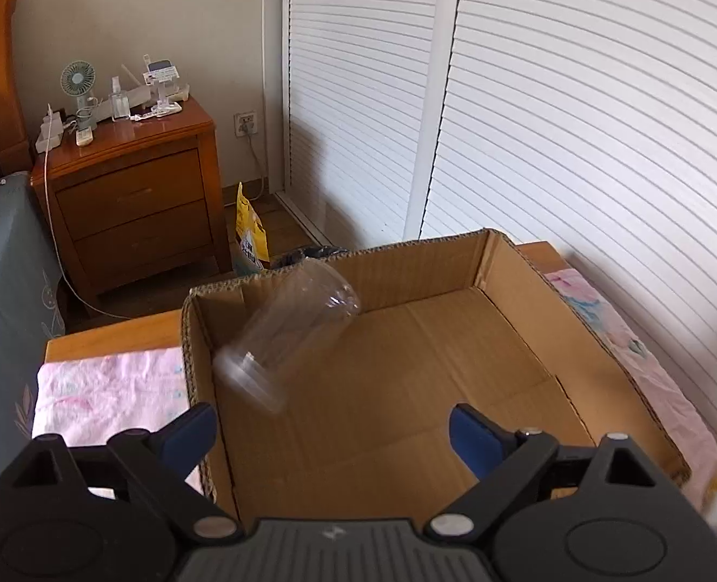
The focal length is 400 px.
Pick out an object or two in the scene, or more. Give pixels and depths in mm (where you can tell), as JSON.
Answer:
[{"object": "open cardboard box", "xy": [608, 360], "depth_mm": 224}, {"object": "wooden nightstand", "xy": [138, 182], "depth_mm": 844}, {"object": "clear plastic jar", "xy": [295, 328]}]

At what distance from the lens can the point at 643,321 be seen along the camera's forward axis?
0.442 meters

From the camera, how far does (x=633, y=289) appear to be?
44.8 centimetres

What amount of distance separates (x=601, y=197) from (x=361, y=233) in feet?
2.420

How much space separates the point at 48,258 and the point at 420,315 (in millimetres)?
897

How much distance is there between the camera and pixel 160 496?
0.062m

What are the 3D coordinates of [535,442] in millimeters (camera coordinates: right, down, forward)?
(44, 36, 88)

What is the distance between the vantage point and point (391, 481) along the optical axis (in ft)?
0.726

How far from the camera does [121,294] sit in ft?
3.415

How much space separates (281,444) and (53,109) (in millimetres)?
1206

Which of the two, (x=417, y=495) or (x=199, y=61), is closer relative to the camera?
(x=417, y=495)

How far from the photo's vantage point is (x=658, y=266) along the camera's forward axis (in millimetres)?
405

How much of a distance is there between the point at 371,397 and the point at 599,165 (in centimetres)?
42.4

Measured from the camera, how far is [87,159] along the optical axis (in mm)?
727

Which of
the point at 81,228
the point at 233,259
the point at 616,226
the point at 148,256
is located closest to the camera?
the point at 616,226

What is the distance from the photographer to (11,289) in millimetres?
510

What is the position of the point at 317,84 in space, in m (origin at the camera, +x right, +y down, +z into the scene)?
(-0.112, -0.601, 1.056)

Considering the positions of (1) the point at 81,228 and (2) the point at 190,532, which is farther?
(1) the point at 81,228
